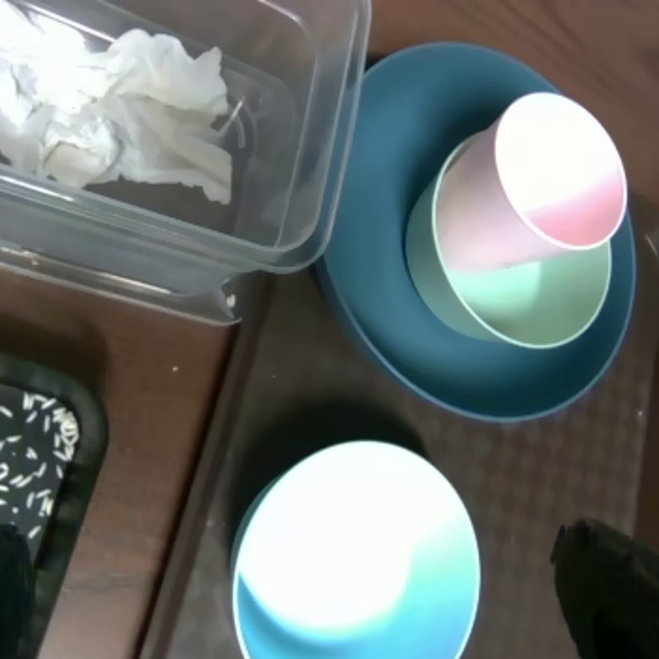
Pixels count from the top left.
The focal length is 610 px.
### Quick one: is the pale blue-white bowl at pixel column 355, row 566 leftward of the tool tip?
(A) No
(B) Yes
(A)

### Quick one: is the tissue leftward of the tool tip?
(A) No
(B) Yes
(B)

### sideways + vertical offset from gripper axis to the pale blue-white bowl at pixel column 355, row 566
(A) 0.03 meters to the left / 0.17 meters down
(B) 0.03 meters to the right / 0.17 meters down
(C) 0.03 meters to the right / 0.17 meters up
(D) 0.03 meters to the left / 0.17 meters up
(B)

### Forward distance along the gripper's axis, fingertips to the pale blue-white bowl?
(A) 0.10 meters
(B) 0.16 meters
(B)

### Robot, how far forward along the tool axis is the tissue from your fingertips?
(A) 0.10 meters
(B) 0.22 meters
(B)

